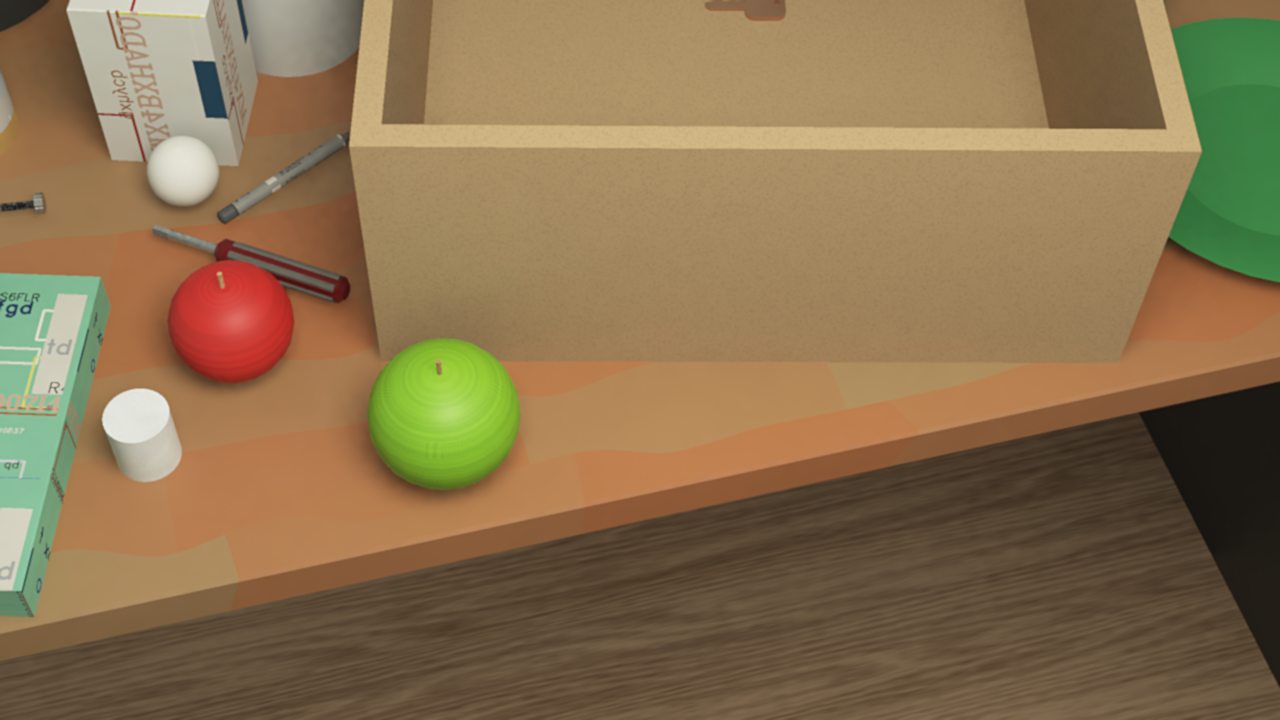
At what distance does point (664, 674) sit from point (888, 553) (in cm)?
27.4

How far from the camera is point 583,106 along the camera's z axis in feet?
3.656

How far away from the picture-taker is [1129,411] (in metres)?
1.028

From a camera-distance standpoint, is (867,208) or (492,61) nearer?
(867,208)

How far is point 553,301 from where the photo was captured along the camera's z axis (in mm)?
964

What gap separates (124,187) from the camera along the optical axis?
107.2 centimetres

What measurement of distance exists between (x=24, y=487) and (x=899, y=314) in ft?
1.483

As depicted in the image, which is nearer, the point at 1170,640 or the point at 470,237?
the point at 470,237

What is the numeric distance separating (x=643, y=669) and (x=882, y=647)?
0.796ft

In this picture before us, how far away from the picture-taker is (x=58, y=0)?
116.1 centimetres

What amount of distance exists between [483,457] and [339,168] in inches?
9.85

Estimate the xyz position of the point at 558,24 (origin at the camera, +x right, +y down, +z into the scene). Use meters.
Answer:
(-0.050, -0.208, 1.155)

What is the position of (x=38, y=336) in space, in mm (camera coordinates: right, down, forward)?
(-314, -12, 974)

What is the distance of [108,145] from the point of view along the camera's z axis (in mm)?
1073

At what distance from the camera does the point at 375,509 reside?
95.0cm

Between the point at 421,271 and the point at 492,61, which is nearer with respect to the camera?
the point at 421,271

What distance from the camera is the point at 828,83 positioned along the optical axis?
3.709 feet
